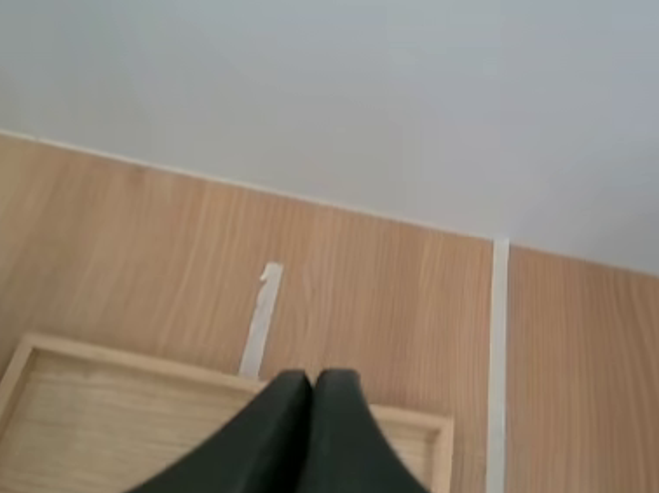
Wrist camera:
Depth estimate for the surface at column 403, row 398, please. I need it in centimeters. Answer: 44.2
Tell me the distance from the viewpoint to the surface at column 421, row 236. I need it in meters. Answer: 0.507
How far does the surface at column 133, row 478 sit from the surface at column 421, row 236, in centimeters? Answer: 25.2
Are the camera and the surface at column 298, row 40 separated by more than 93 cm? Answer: Nope
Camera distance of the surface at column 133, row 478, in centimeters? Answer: 39.2
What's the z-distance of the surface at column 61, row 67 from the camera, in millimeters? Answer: 433
